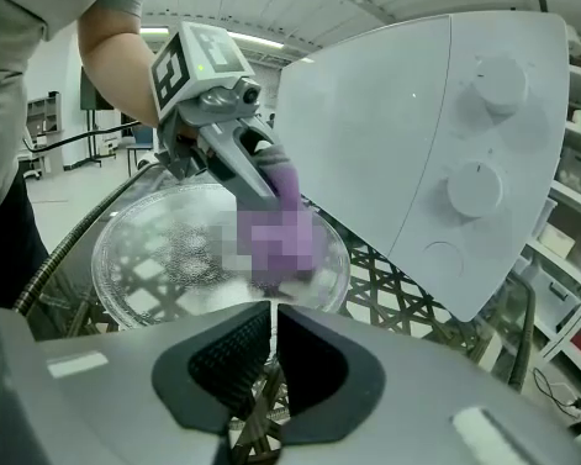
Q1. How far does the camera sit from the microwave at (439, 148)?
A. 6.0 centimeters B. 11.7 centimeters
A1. B. 11.7 centimeters

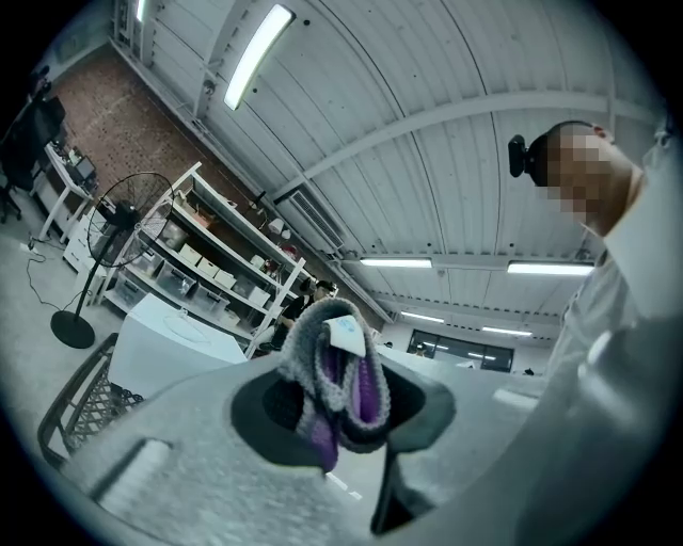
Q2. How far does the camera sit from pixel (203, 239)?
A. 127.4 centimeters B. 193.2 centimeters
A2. B. 193.2 centimeters

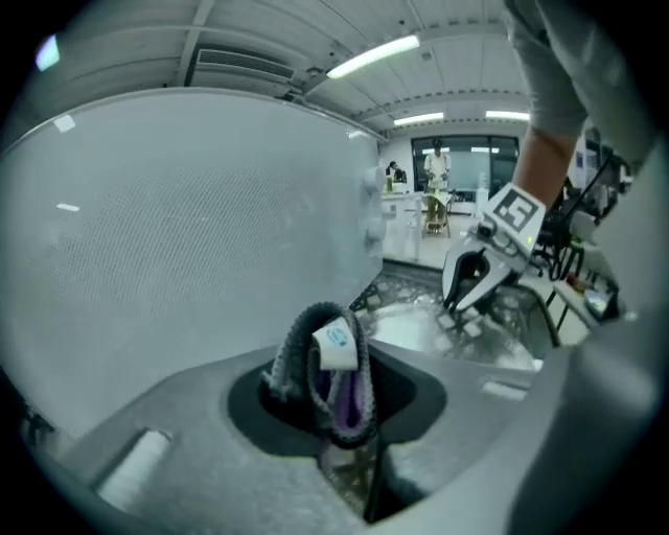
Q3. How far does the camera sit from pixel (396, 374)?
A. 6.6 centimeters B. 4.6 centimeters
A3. A. 6.6 centimeters

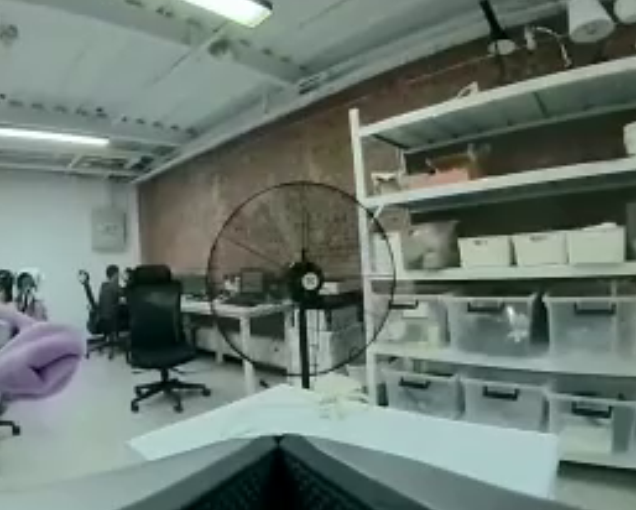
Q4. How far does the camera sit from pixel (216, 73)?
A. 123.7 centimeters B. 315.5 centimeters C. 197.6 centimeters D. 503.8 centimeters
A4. B. 315.5 centimeters

